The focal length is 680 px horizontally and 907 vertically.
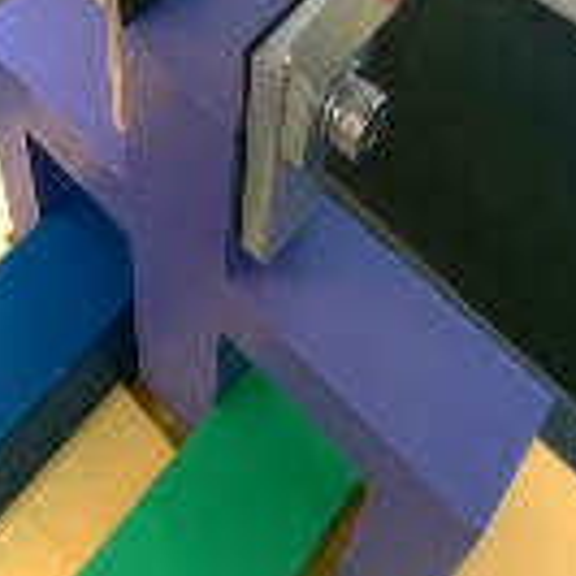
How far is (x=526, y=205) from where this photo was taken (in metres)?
0.277

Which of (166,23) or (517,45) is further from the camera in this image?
(517,45)

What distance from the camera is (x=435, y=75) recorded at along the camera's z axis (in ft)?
0.929

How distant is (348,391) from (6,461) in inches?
3.90

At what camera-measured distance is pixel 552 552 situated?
0.204 metres

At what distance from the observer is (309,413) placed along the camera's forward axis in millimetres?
148

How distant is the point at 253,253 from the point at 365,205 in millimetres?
190

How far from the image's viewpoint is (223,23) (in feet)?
0.434

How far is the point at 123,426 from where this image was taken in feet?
0.667

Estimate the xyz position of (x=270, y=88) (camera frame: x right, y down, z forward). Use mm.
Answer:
(-3, -24, 111)

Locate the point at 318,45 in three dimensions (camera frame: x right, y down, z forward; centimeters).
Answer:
(0.5, -2.9, 11.0)

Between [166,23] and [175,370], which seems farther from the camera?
[175,370]

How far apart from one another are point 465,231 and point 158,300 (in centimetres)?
16.4

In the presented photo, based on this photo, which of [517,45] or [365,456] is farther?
[517,45]

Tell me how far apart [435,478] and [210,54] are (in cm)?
7.3

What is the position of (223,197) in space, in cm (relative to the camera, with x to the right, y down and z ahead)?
(-1.3, -1.3, 13.0)

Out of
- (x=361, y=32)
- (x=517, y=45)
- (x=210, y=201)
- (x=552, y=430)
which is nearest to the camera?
(x=361, y=32)

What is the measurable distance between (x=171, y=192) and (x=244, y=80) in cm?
3.3

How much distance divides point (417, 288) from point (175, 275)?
55 mm

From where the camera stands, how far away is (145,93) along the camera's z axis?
5.19 inches

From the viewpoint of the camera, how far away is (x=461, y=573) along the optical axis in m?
0.198

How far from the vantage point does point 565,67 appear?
0.253 metres

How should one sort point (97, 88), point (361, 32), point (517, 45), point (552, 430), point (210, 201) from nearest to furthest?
point (361, 32), point (210, 201), point (97, 88), point (517, 45), point (552, 430)
